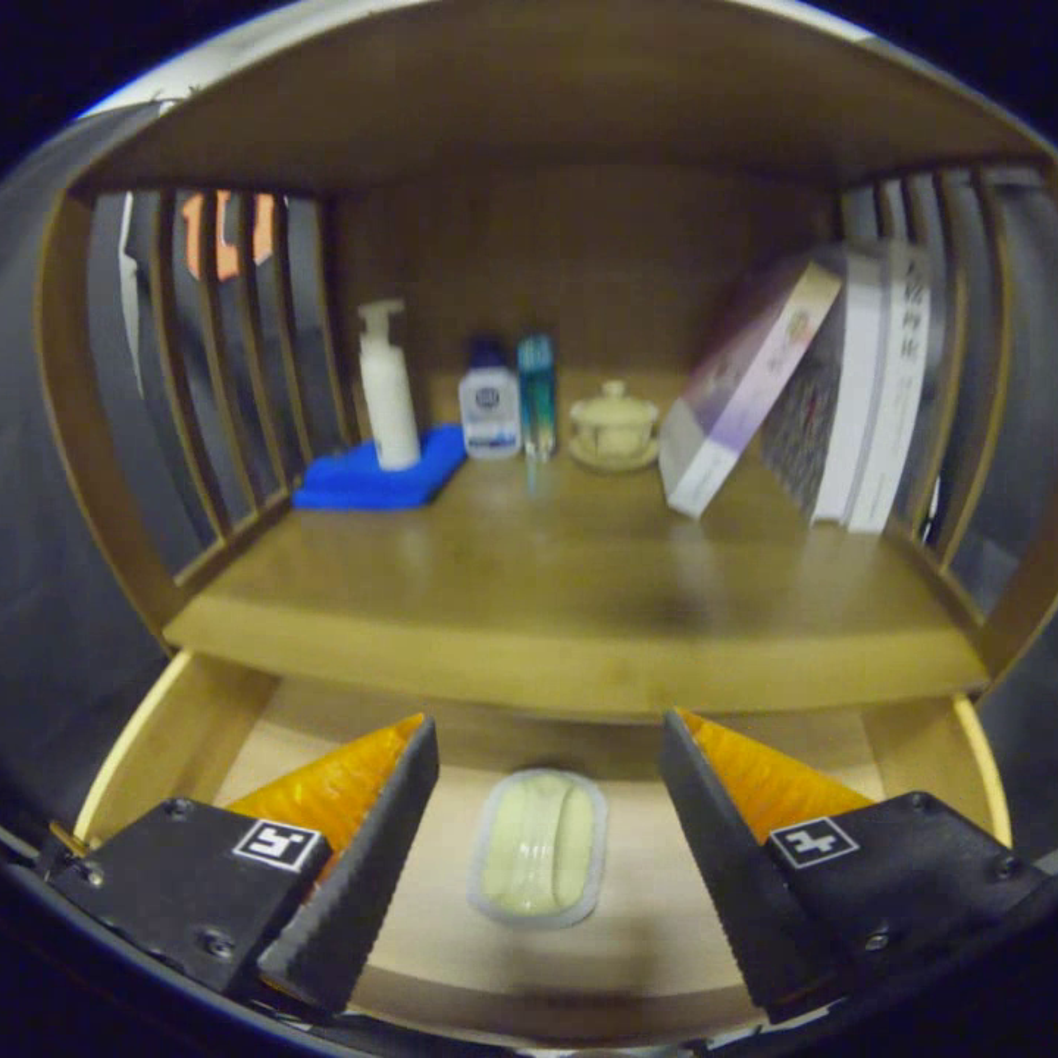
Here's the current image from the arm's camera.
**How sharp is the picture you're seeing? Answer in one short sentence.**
The picture is somewhat soft and blurry, so fine print is hard to read.

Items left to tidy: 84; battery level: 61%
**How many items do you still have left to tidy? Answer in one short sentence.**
I have 84 items left to tidy.

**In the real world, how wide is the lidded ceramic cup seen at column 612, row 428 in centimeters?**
8.0 cm

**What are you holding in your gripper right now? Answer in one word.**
Nothing

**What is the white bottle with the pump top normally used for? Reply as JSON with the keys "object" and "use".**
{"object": "white pump bottle", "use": "dispensing a liquid such as soap or lotion"}

